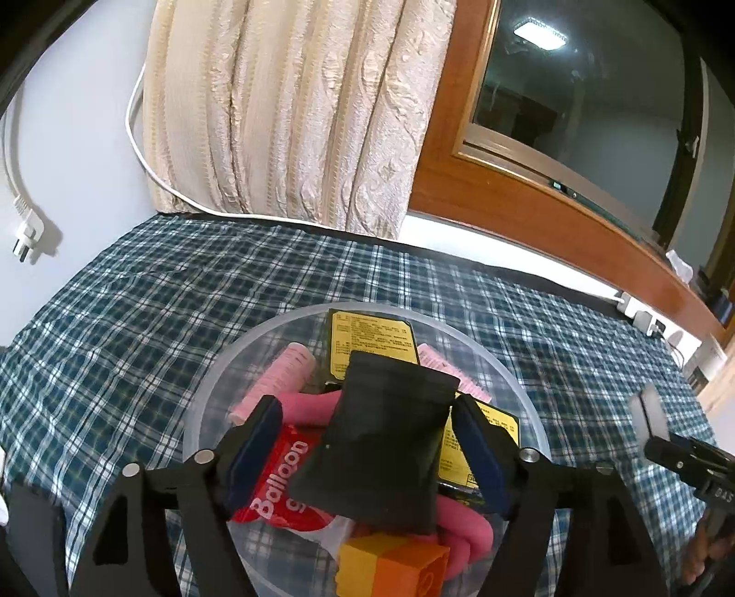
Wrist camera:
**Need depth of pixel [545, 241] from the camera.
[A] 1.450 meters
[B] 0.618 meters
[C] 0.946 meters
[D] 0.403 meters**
D

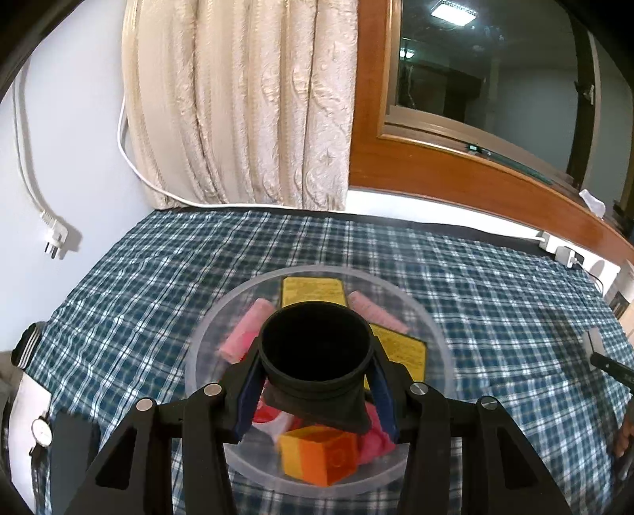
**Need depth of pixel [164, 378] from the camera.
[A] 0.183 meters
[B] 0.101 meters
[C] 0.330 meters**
A

